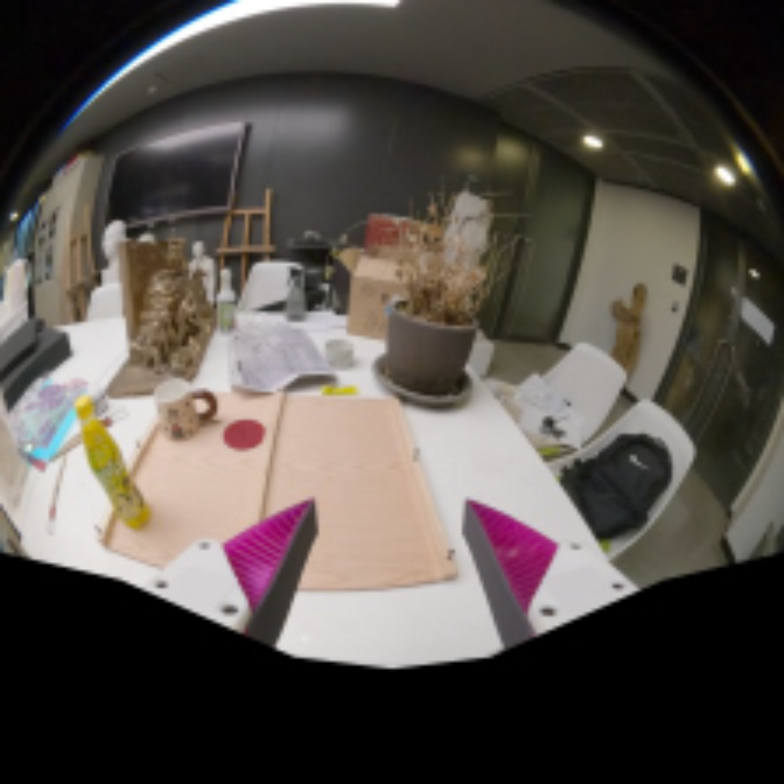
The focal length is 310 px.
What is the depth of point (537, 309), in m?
3.50
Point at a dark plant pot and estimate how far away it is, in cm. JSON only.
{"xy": [421, 358], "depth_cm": 71.3}
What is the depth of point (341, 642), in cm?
27.3
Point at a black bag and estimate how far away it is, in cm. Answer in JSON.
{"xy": [617, 491], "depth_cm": 76.9}
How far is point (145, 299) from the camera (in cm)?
63.9
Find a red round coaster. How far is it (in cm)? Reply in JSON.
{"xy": [246, 435], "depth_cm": 55.7}
